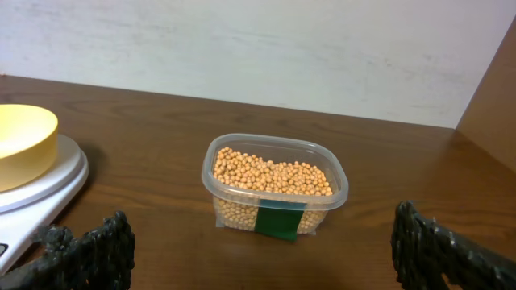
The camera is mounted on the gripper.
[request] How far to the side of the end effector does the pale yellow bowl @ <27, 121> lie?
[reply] 26.6 cm left
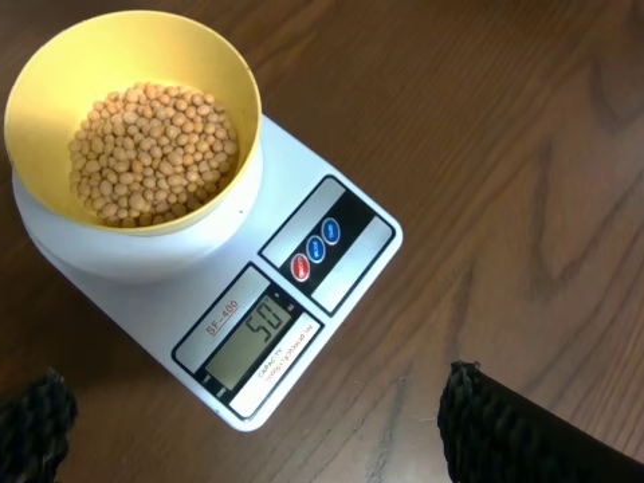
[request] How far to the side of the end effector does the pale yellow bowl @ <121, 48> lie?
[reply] 7.5 cm left
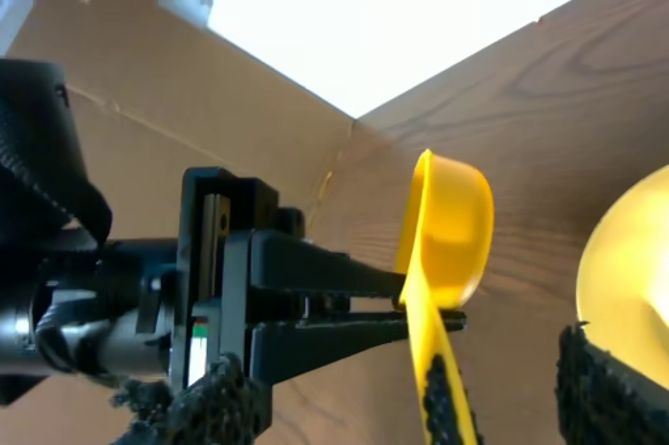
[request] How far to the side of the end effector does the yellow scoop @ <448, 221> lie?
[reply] 2.1 cm right
